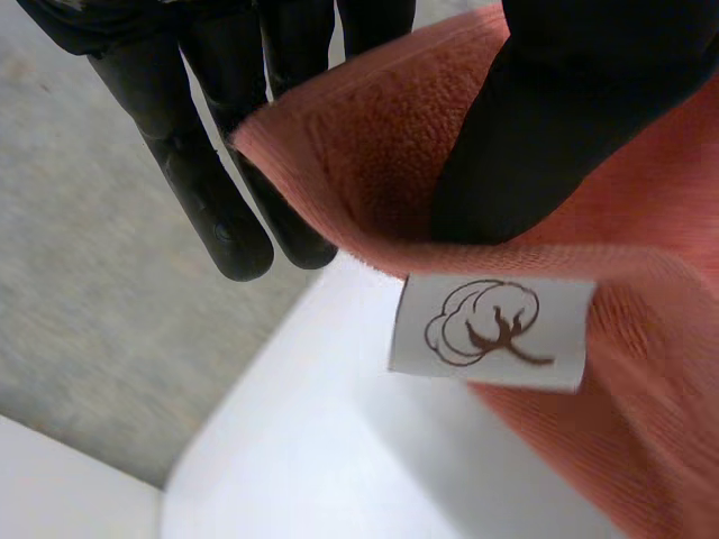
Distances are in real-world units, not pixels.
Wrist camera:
I want to know how far pixel 56,148 is from pixel 419,508. about 20.5 inches
By what amount is pixel 56,148 deeper than pixel 287,493? about 6.1 inches
Is pixel 397,498 in excess of 20 inches from the lens? (Y/N) N
What distance is there between pixel 345,391 and pixel 287,493? about 3.4 inches
